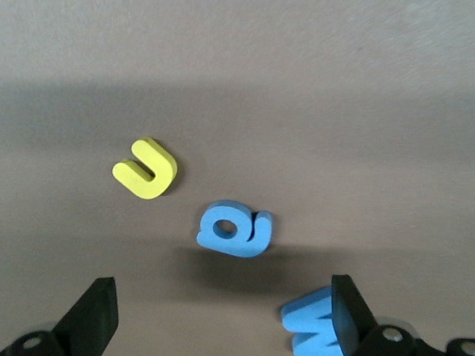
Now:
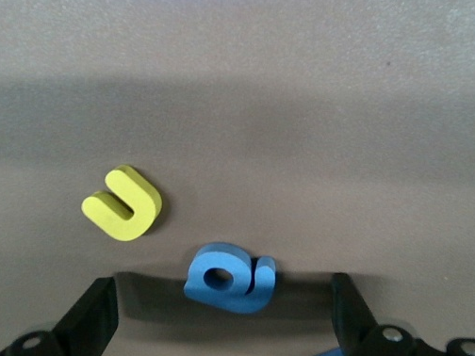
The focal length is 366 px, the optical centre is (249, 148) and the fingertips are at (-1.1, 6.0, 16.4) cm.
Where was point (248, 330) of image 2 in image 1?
[250, 273]
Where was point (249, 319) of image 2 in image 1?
[250, 261]
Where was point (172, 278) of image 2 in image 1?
[187, 229]
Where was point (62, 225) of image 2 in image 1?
[95, 188]
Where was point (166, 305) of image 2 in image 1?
[181, 253]
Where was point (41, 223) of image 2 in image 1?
[78, 187]
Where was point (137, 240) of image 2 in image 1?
[157, 199]
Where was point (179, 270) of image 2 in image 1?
[193, 223]
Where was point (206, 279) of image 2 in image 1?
[215, 230]
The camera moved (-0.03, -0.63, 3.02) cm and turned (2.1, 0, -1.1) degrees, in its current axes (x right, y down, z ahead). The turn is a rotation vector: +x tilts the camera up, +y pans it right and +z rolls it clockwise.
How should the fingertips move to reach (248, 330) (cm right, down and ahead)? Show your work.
Match in image 1: (250, 273)
Lens distortion: small
Without the rotation = (250, 273) rotated by (-2.1, 0, 1.1) degrees = (247, 288)
Shift in y = 288 - 330 = -42 px
Pixels from centre = 288 - 148 = 140 px
Depth = (focal length * move down - pixels from centre * move ahead) / shift = (366 * (-0.63) - 140 * 3.02) / (-42) = (-230.58 - 422.8) / (-42) = -653.38 / (-42) = 15.6 cm
Right of the camera = (x - centre x) * depth / focal length = (248 - 249) * 15.6 / 366 = 0.0 cm
Down from the camera = (y - centre y) * depth / focal length = (330 - 148) * 15.6 / 366 = 7.8 cm
From the fingertips = (right, down, depth) - fingertips = (0.0, 7.8, 15.6) - (-1.1, 6.0, 16.4) = (1.1, 1.8, -0.8) cm
Would closing now pinch that exact spot? maybe
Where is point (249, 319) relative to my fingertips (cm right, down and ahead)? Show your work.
Match in image 1: (250, 261)
Lens distortion: small
Without the rotation = (250, 261) rotated by (-2.1, 0, 1.1) degrees = (248, 276)
Shift in y = 276 - 319 = -43 px
Pixels from centre = 276 - 148 = 128 px
Depth = (focal length * move down - pixels from centre * move ahead) / shift = (366 * (-0.63) - 128 * 3.02) / (-43) = (-230.58 - 386.56) / (-43) = -617.14 / (-43) = 14.4 cm
Right of the camera = (x - centre x) * depth / focal length = (249 - 249) * 14.4 / 366 = 0.0 cm
Down from the camera = (y - centre y) * depth / focal length = (319 - 148) * 14.4 / 366 = 6.7 cm
From the fingertips = (right, down, depth) - fingertips = (0.0, 6.7, 14.4) - (-1.1, 6.0, 16.4) = (1.1, 0.7, -2.0) cm
Would closing now pinch that exact spot? yes
